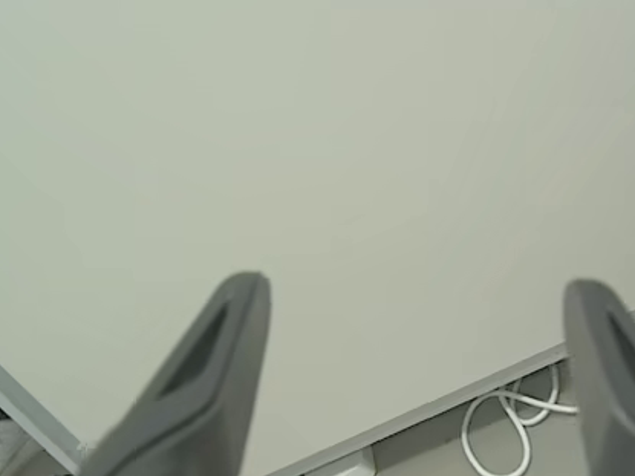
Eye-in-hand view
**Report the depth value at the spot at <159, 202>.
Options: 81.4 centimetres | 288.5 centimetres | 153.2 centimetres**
81.4 centimetres

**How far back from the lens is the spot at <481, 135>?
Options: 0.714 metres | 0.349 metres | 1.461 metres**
0.714 metres

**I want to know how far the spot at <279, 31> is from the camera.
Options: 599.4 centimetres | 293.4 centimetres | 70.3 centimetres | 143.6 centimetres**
70.3 centimetres

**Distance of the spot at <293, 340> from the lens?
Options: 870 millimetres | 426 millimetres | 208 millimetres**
870 millimetres

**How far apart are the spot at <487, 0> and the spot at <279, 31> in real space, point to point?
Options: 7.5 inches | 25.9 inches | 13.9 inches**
7.5 inches

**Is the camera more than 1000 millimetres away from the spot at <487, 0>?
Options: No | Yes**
No

